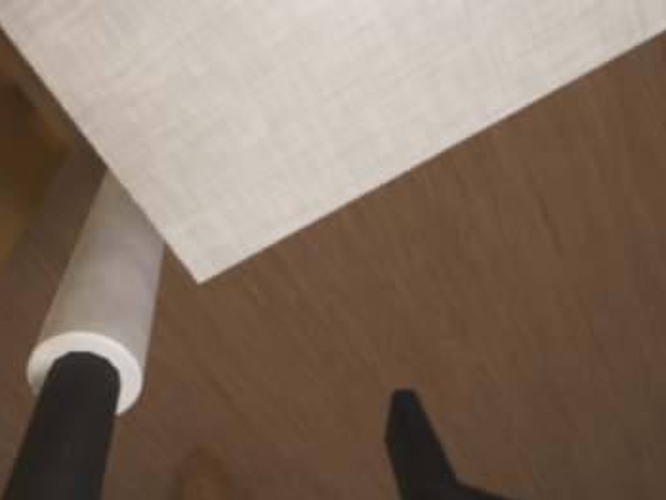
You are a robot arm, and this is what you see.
From the viewpoint of this photo, the spot at pixel x=123, y=474 is 1.7 meters away.
The Euclidean distance from the spot at pixel x=468, y=247 to the spot at pixel x=123, y=474 measures 1.1 meters.
Of the spot at pixel x=50, y=260 and the spot at pixel x=630, y=441, the one farther from the camera is the spot at pixel x=630, y=441.
The distance between the lens and the spot at pixel x=468, y=247 is 1.5 meters.
